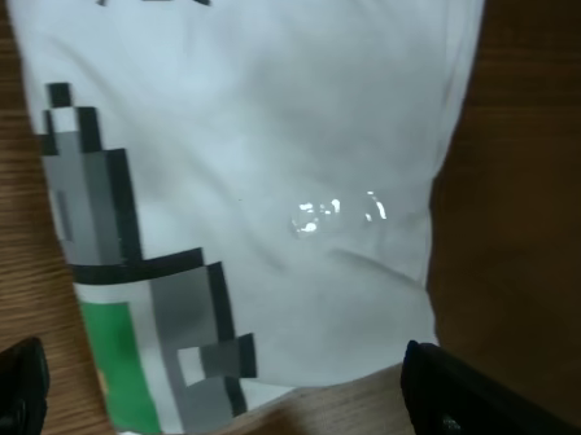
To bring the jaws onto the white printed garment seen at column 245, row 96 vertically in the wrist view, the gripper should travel 1.8 inches up.
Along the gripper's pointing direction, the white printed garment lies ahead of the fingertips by 2.6 inches.
